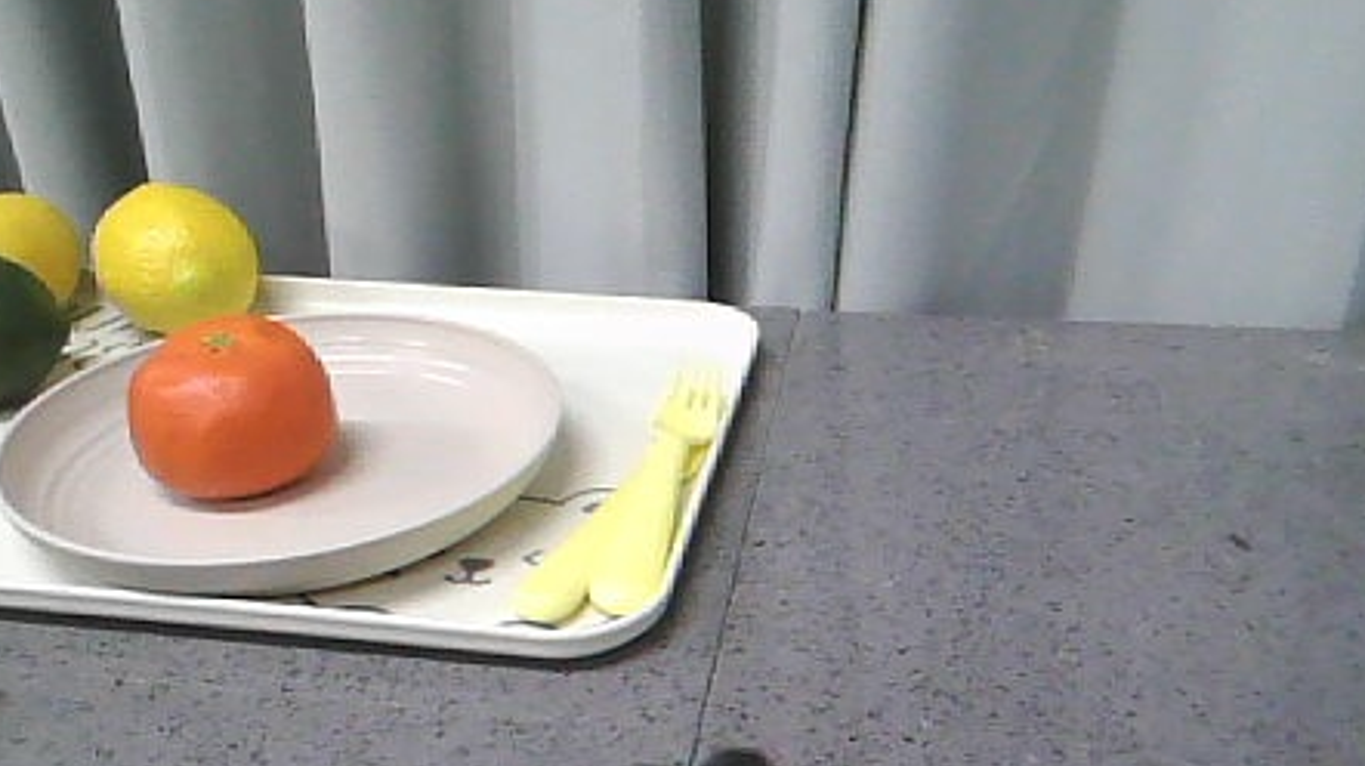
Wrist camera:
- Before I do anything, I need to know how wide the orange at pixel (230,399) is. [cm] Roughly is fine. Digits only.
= 7
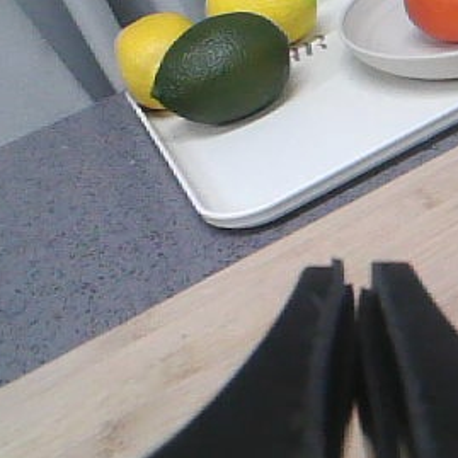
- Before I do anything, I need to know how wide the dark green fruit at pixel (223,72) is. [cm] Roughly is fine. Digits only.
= 8
